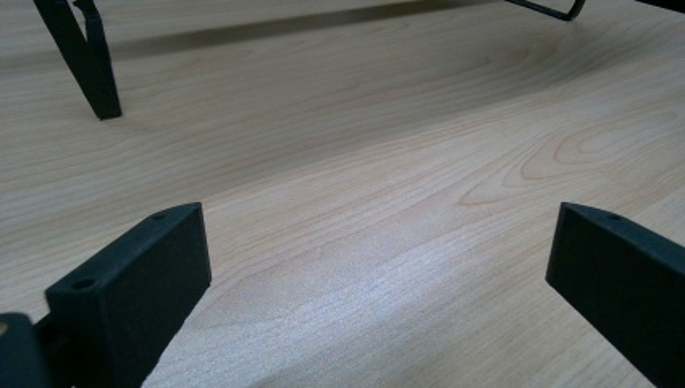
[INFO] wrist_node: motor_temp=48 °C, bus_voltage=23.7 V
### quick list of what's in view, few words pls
wood-grain surface, gripper jaws, black leg, thin bent black rod

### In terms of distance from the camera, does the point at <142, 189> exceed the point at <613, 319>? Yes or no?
yes

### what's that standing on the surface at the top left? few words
a black angled leg

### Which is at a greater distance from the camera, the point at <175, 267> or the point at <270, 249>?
point at <270, 249>

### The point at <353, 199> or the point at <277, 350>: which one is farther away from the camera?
point at <353, 199>

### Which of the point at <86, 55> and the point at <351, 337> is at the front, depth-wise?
point at <351, 337>

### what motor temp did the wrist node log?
The wrist node logged a motor temp of 48 °C.

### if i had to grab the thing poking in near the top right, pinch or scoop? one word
Pinch

